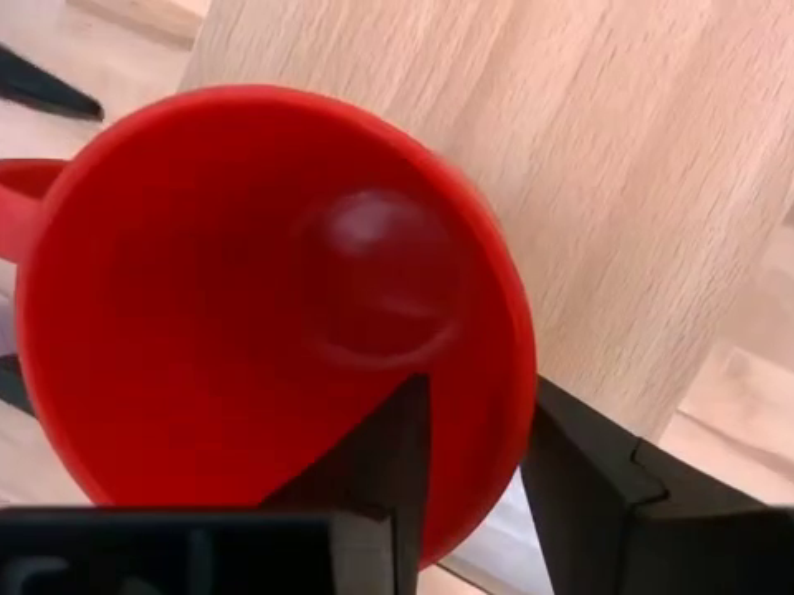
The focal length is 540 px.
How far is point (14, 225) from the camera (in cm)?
10.8
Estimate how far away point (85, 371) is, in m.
0.10
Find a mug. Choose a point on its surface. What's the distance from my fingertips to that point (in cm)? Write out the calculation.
Where the fingertips would meet: at (481, 393), depth ≈ 10.9 cm
Mug: at (255, 248), depth ≈ 13.9 cm
Forward = object depth − fingertip depth = 13.9 − 10.9 = 3.0 cm
Right of the fingertips ≈ -5.5 cm
Down from the fingertips ≈ -3.2 cm
Distance = √(forward² + right² + down²) = √(3.0² + (-5.5)² + (-3.2)²) = 7.0 cm
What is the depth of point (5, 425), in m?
0.39
